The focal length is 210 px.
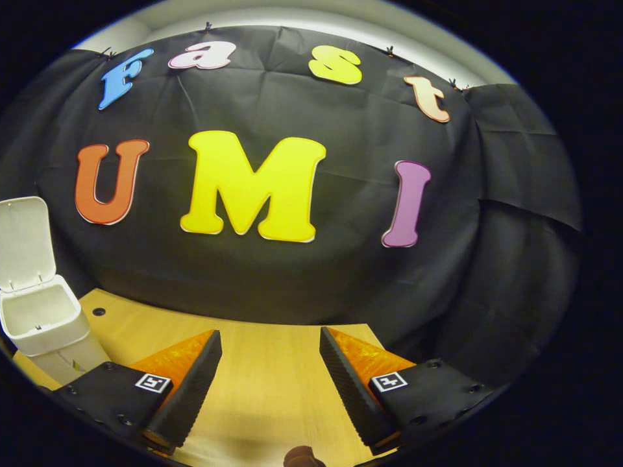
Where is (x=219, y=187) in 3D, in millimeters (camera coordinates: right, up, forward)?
(-217, 129, 453)

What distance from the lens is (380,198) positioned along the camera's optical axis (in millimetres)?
567

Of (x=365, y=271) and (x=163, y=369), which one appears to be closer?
(x=163, y=369)

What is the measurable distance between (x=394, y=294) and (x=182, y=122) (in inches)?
35.82

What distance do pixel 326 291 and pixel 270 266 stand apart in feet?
0.64

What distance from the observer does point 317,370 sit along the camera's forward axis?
444mm

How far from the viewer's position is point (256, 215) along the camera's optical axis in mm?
489

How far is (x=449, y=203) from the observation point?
2.058ft

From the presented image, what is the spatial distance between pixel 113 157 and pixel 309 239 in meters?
0.65

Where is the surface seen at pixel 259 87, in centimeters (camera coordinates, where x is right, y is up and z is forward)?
(-12.5, 49.6, 45.3)

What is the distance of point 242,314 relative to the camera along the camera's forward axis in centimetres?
56.8

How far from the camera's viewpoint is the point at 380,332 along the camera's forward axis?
72.0 cm

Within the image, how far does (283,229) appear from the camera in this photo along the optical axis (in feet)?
1.69

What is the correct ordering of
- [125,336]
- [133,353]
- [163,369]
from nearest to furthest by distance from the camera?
[163,369], [133,353], [125,336]

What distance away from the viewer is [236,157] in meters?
0.46

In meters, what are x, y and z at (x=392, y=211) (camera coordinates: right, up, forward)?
(0.245, 0.076, 0.583)

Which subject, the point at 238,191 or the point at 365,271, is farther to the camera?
the point at 365,271

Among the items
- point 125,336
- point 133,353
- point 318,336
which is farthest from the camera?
point 318,336

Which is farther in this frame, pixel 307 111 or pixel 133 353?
pixel 307 111

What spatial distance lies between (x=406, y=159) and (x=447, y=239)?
0.36 m

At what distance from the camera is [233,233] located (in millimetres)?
484

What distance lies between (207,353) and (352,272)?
541 millimetres

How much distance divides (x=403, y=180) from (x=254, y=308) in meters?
0.63
